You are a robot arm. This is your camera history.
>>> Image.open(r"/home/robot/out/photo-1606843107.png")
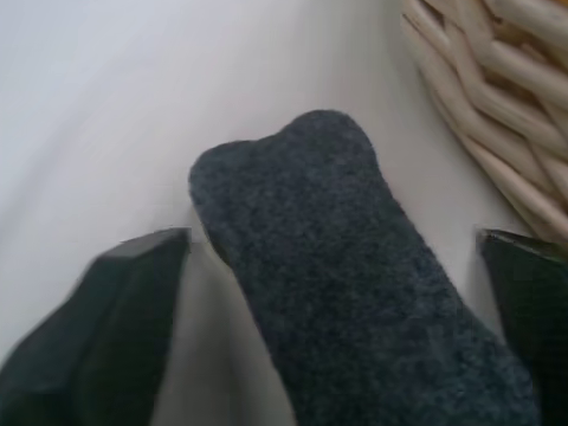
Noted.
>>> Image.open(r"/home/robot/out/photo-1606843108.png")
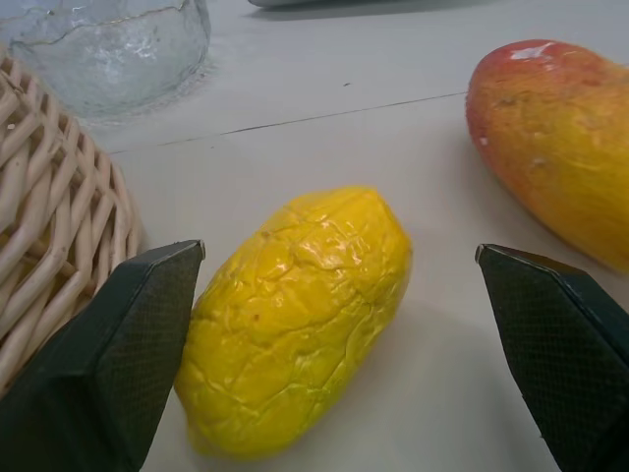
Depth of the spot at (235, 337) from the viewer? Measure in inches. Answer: About 3.2 inches.
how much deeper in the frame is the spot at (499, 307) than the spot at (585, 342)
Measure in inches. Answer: About 1.1 inches.
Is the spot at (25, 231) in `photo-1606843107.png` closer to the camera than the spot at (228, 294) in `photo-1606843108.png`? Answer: No.
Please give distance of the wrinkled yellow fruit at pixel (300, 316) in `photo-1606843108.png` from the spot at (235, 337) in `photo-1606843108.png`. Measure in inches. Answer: About 0.6 inches.
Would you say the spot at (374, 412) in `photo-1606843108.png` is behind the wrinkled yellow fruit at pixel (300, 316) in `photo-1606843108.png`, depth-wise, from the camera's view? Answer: Yes.
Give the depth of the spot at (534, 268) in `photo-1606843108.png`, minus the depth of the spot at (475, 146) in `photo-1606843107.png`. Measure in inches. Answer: -1.0 inches.
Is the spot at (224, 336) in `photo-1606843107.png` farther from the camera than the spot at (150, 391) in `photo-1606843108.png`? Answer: Yes.
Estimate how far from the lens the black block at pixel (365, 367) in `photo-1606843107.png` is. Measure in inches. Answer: About 2.7 inches.
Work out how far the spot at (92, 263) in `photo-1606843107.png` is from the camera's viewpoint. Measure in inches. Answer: About 2.9 inches.
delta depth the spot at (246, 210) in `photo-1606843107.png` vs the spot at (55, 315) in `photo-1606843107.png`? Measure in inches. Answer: About 0.9 inches.
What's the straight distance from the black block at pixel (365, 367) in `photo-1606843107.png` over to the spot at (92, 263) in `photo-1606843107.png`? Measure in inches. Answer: About 1.8 inches.
